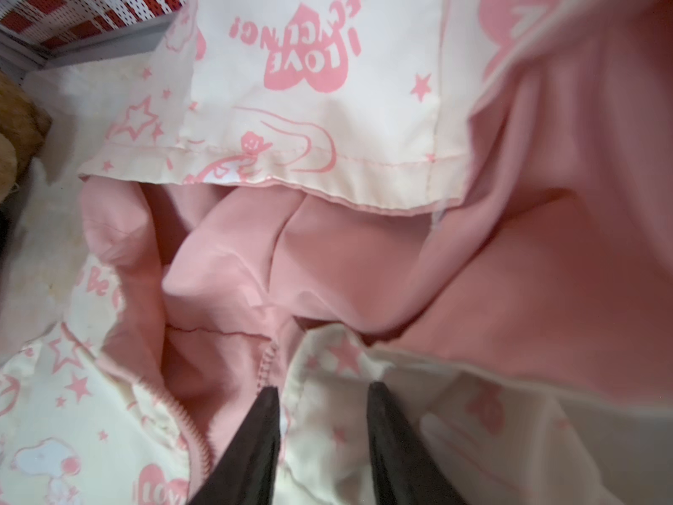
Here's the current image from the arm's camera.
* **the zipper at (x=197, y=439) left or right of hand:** Left.
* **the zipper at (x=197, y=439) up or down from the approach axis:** Down.
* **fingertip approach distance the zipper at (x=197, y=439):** 1.4 centimeters.
